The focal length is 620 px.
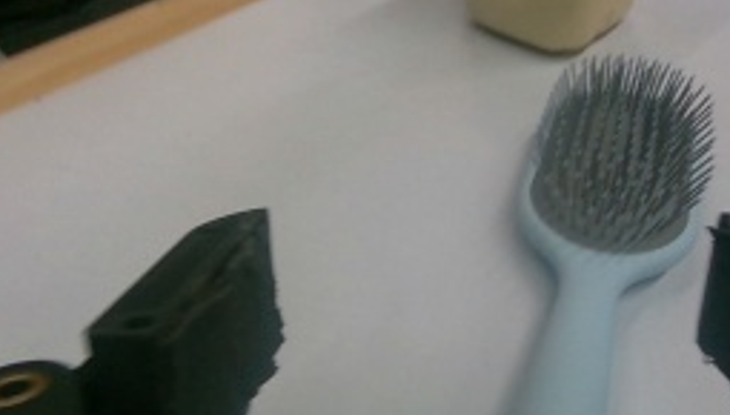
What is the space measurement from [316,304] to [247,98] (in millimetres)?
149

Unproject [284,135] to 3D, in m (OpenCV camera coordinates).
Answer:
(-0.039, -0.035, 0.317)

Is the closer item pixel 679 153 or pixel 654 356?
pixel 654 356

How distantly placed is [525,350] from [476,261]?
0.04 m

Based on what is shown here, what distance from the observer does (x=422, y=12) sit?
1.301 ft

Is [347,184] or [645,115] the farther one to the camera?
[347,184]

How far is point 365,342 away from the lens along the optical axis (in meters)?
0.22

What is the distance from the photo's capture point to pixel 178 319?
7.3 centimetres

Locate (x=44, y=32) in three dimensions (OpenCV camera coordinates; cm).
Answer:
(-86.4, -47.3, 180.5)

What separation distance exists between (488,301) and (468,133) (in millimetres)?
104

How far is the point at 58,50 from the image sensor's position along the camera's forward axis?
0.44m

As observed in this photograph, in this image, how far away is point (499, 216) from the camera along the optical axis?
26.2 cm

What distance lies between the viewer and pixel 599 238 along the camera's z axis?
21.8cm

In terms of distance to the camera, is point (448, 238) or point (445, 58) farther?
point (445, 58)

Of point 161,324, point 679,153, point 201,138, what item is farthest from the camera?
point 201,138

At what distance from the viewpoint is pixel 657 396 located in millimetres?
195

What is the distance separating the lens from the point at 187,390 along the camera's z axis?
0.07 m

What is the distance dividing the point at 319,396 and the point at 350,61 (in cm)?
21.2

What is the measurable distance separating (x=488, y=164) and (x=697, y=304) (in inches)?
4.34

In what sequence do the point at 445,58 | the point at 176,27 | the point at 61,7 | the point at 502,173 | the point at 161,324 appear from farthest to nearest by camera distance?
1. the point at 61,7
2. the point at 176,27
3. the point at 445,58
4. the point at 502,173
5. the point at 161,324

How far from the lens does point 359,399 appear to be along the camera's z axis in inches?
8.17

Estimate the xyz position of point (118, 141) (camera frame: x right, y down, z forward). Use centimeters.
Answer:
(-12.1, -3.2, 32.4)

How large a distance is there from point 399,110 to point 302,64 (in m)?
0.07
